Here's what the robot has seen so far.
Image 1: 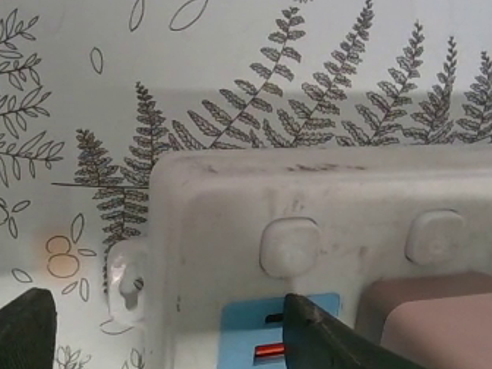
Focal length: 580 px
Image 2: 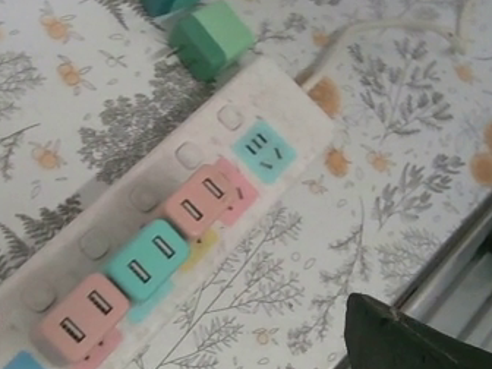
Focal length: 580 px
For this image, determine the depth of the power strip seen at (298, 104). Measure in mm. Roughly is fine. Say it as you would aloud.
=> Four hundred five millimetres.
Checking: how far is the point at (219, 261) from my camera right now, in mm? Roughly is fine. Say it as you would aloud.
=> Three hundred forty millimetres.
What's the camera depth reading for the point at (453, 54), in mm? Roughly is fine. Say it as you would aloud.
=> Five hundred thirty-eight millimetres.
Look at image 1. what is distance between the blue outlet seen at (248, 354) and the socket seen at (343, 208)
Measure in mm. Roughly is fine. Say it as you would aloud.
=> Forty-five millimetres.
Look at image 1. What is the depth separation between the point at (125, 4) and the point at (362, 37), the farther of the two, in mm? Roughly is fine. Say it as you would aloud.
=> Twenty-six millimetres.
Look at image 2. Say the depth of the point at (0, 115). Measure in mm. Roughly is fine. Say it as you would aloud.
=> Three hundred forty-three millimetres.
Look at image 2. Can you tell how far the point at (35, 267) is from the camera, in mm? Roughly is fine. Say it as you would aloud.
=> Two hundred ninety-one millimetres.
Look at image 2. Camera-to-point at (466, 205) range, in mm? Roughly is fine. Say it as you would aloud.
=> Four hundred eighty-three millimetres.
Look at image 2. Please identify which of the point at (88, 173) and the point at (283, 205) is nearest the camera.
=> The point at (88, 173).
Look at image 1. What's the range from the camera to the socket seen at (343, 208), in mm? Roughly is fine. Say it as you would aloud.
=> One hundred forty-eight millimetres.
